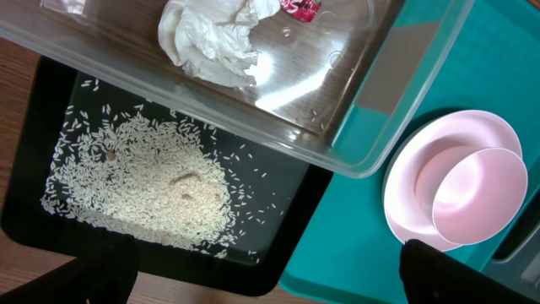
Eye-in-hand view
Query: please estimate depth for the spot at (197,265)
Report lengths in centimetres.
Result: I'd estimate 32 cm.
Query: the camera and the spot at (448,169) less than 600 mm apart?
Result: yep
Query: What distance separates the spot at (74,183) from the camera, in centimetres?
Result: 28 cm from the camera.
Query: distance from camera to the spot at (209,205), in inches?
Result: Approximately 12 in.
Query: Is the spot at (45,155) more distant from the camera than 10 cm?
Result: yep
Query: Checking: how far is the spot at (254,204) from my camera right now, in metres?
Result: 0.32 m or so.
